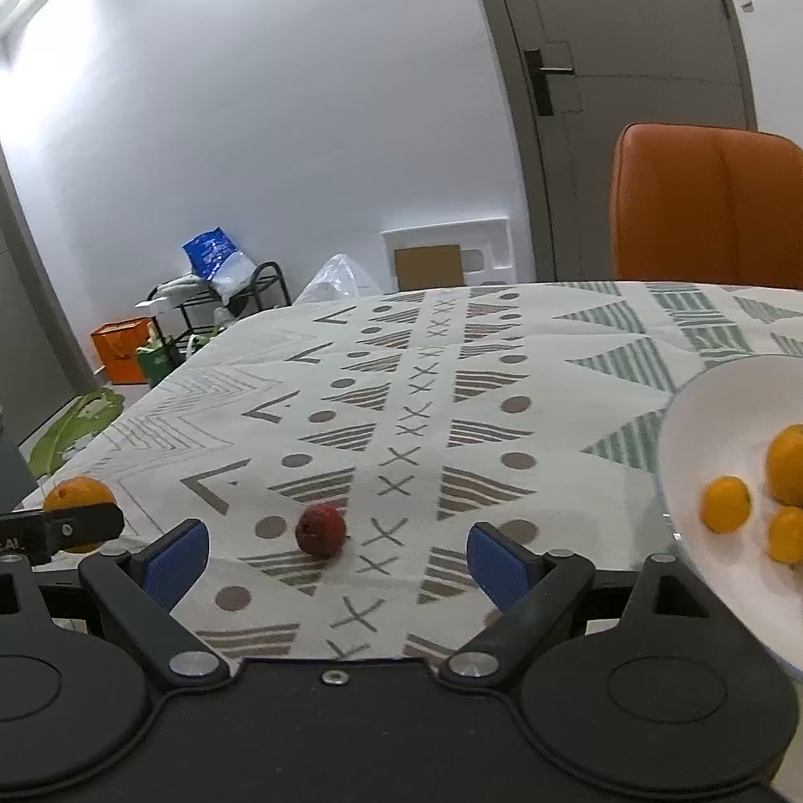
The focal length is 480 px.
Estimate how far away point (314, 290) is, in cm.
165.8
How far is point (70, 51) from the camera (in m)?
1.522
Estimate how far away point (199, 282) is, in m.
1.905
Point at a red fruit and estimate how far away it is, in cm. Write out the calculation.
Position in the image: (319, 529)
Edges: (314, 505), (328, 560)
Apparent size = sqrt((328 - 314)**2 + (560 - 505)**2) = 57 px
True size ~ 2.7 cm
Depth = focal length * true size / apparent size = 480 * 2.7 / 57 = 22.7 cm
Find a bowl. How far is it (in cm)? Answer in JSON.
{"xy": [703, 405], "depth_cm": 18.3}
